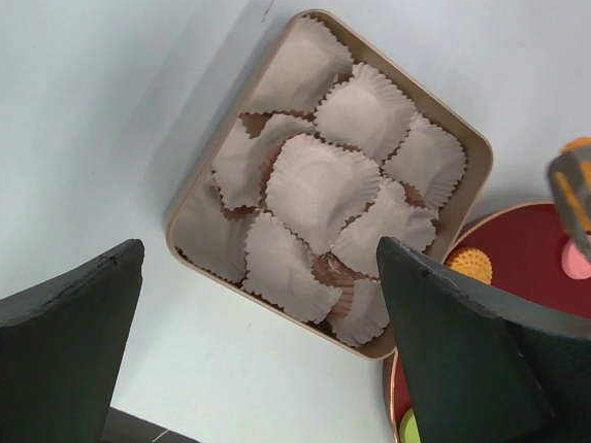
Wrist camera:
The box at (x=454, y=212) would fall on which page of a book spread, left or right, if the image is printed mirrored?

left

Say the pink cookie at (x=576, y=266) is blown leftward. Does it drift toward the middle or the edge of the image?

the middle

